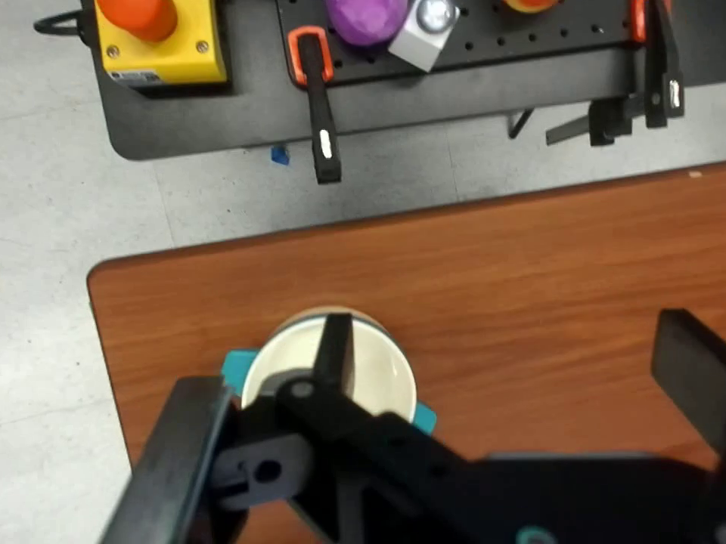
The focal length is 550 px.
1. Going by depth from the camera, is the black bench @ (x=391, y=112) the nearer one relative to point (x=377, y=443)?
No
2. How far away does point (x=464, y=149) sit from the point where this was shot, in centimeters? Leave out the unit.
114.9
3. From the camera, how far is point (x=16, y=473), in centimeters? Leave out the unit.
120.6
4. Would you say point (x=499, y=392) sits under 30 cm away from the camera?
No
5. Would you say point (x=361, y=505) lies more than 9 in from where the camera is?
No
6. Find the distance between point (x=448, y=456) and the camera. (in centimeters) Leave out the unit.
8.7
